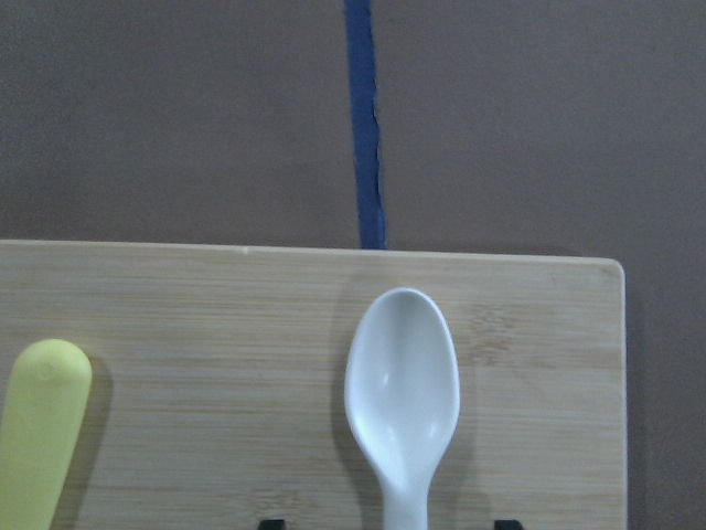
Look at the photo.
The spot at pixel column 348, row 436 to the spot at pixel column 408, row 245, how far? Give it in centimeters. 6.5 cm.
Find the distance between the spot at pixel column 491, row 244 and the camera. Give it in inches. 6.9 in.
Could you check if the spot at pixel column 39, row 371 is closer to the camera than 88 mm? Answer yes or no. No.
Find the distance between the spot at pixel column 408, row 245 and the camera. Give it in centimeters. 17.5 cm.
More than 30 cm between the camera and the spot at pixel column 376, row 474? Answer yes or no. No.
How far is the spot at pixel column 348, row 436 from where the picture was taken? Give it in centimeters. 15.4 cm.
